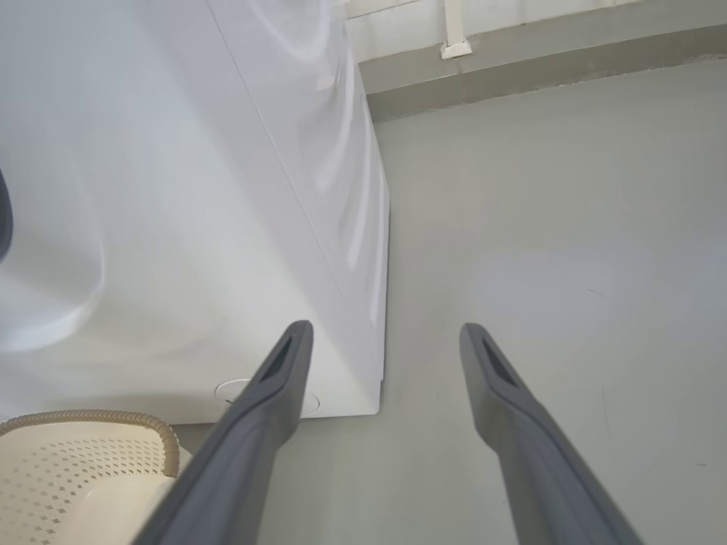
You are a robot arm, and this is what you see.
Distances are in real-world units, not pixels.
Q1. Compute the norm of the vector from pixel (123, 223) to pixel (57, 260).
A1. 10.4 centimetres

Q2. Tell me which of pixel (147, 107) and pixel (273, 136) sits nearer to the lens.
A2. pixel (147, 107)

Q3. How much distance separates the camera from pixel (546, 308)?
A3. 45.5 centimetres

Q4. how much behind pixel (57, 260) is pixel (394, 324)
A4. 23.7 centimetres

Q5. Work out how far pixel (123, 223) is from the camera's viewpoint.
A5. 21.2 centimetres

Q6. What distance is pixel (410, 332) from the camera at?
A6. 48.8 centimetres

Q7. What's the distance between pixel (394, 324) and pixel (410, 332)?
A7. 2.8 centimetres

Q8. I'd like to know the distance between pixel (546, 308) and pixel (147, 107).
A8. 45.4 centimetres

